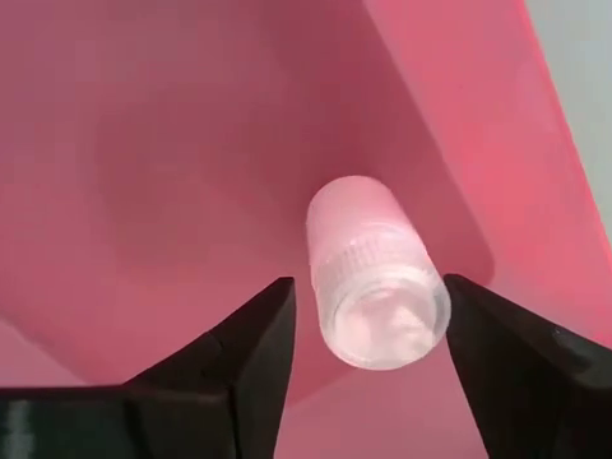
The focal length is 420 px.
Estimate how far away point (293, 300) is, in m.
0.10
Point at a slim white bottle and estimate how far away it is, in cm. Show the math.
Location: (372, 274)
Edge pixels: (316, 293), (427, 251)
Size in the image = √((427 - 316)² + (293 - 251)²) = 119 px
Physical size ≈ 2.9 cm
Distance = focal length · physical size / size in the image = 420 · 2.9 / 119 = 10.2 cm
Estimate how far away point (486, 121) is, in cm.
15.2
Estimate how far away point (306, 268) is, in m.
0.17
